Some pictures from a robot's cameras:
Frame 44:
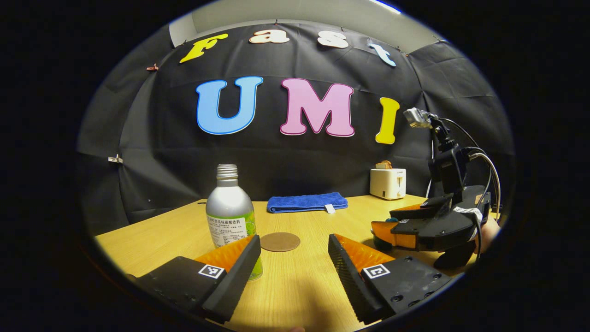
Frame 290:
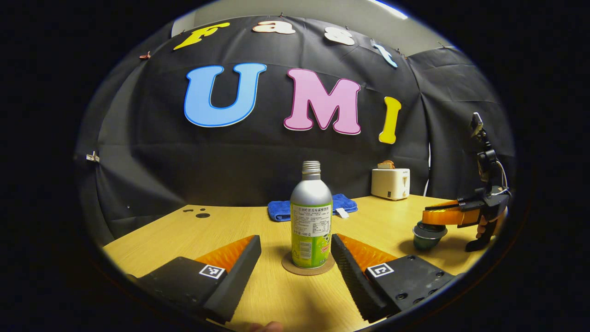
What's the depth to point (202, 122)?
14.7 in
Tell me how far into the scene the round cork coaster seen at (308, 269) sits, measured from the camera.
6.2 in
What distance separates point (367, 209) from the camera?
16.5 in
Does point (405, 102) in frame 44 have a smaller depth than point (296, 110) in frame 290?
no
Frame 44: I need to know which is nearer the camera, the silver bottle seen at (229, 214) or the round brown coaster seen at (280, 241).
the silver bottle
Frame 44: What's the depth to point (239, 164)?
19.8 in
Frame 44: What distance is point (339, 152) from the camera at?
21.4 in
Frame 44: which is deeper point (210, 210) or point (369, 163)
point (369, 163)
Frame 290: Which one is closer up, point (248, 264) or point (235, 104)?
point (248, 264)
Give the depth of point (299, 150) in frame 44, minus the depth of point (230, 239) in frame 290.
10.7 in
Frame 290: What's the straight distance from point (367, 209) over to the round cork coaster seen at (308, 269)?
13.4 in
